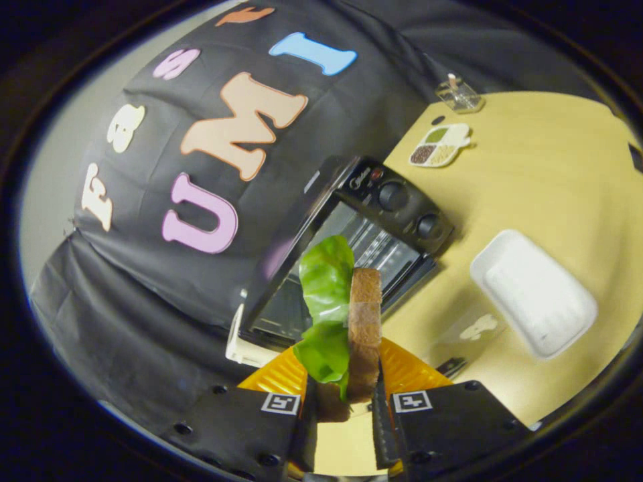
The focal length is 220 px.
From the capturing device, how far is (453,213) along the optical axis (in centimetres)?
32.3

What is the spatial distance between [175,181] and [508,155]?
0.91 metres

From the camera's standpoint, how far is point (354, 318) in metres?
0.10

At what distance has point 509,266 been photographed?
0.616ft

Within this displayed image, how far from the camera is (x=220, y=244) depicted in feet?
2.45

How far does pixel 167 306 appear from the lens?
0.83 m

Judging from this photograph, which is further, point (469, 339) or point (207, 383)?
point (207, 383)

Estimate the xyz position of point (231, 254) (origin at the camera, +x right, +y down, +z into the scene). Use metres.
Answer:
(-0.338, 0.055, 0.771)

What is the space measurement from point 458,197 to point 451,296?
0.21 metres

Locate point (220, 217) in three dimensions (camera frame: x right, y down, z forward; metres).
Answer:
(-0.353, -0.094, 0.702)

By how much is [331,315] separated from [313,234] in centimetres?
14.1

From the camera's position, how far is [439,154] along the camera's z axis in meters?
0.41

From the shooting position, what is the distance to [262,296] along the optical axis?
276 mm

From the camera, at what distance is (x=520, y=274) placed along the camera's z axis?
6.63 inches

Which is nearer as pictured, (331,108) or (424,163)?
(424,163)

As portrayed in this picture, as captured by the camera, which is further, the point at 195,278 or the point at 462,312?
the point at 195,278

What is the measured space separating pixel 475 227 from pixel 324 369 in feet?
1.00

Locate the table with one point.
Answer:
(549,174)
